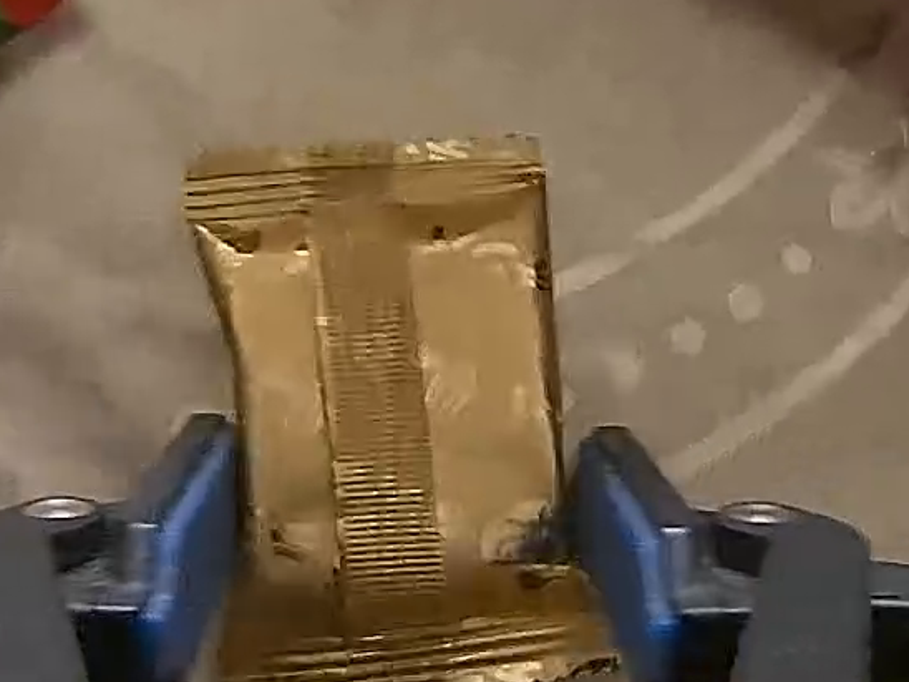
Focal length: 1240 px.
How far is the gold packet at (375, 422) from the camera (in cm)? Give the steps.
Real span ≈ 3.5 cm
Edge pixels: (243, 433), (555, 409)
Span in the image = √((555 - 243)² + (433 - 409)²) = 313 px
Depth = focal length · real span / span in the image = 1240 · 3.5 / 313 = 13.9 cm
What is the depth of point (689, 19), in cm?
18.7
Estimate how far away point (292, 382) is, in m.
0.137
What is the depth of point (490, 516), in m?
0.135
